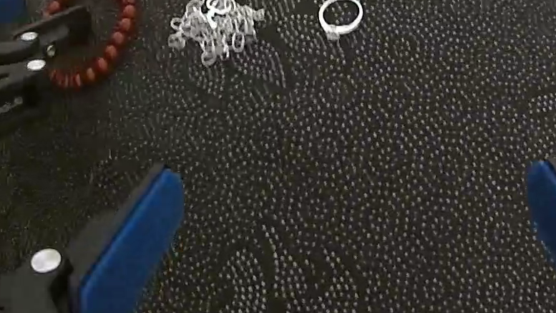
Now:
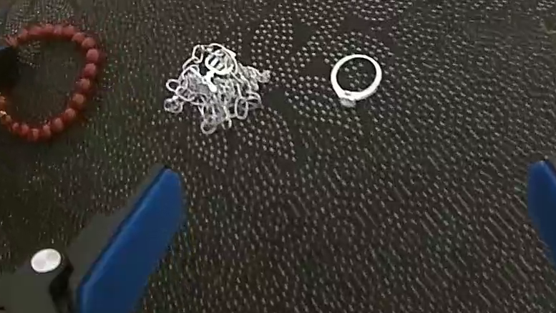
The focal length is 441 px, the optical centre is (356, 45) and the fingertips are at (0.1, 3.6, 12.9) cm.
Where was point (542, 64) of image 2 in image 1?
[509, 8]
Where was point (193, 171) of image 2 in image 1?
[193, 97]
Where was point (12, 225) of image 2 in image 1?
[24, 173]
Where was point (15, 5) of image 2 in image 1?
out of view
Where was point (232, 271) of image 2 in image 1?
[225, 186]
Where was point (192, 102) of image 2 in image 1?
[194, 38]
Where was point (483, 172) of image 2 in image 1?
[454, 99]
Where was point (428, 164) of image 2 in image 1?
[404, 90]
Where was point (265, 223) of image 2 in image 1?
[257, 141]
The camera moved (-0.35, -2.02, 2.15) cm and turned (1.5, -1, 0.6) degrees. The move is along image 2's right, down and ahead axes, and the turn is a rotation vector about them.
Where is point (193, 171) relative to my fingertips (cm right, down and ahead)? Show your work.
In image 1: (193, 97)
Lens distortion: too large to triangulate
Depth by eye ≈ 15.3 cm
Right of the camera ≈ -6.2 cm
Down from the camera ≈ 4.7 cm
Offset = (right, down, depth) - fingertips = (-6.2, 4.7, 15.3) - (0.1, 3.6, 12.9) = (-6.3, 1.1, 2.4) cm
Is that point where the fingertips would close? no
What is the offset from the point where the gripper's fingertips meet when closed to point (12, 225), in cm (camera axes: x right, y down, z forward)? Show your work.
In image 1: (24, 173)
Lens distortion: too large to triangulate
Depth by eye ≈ 13.8 cm
Right of the camera ≈ -15.3 cm
Down from the camera ≈ 8.0 cm
Offset = (right, down, depth) - fingertips = (-15.3, 8.0, 13.8) - (0.1, 3.6, 12.9) = (-15.4, 4.4, 0.9) cm
Is that point where the fingertips would close? no
